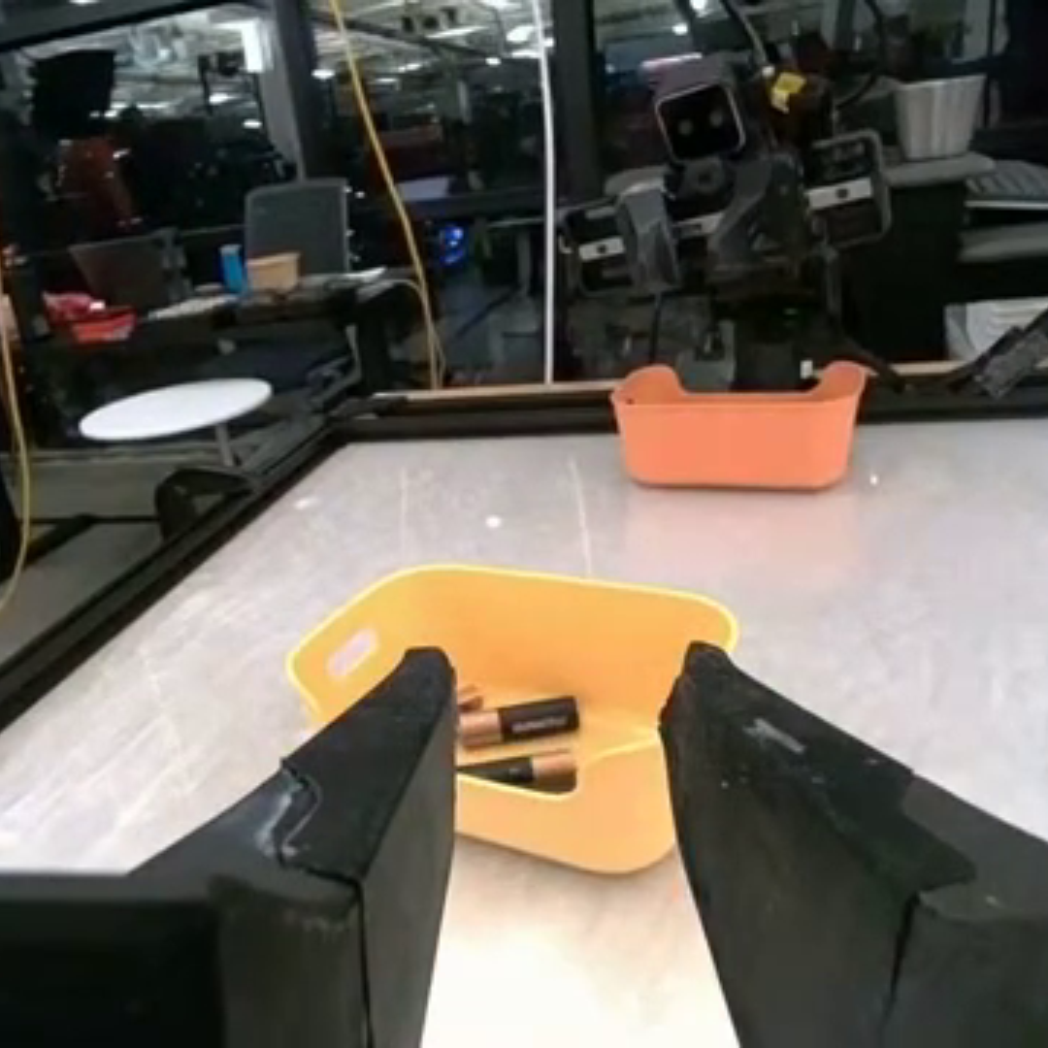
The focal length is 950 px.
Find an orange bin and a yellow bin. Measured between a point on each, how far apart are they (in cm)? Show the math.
Orange bin: pixel (703, 438), depth ~ 60.7 cm
Yellow bin: pixel (540, 636), depth ~ 39.7 cm
Gap across the image ~ 16.3 cm
Depth gap = 60.7 - 39.7 = 21.0 cm
Total distance = sqrt(gap across the image**2 + depth gap**2) = sqrt(16.3**2 + 21.0**2) = 26.6 cm
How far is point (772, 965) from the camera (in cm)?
7.6
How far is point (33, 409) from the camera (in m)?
2.763
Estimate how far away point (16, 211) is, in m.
3.371
